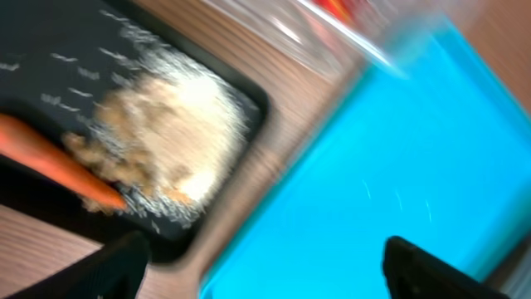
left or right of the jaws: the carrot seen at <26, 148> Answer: left
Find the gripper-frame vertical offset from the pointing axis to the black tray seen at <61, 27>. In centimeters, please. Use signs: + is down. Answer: -6.6
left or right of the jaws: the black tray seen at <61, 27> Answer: left
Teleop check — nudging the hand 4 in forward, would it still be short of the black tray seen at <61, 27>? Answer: Yes
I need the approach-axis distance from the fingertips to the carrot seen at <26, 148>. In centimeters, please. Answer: 11.7
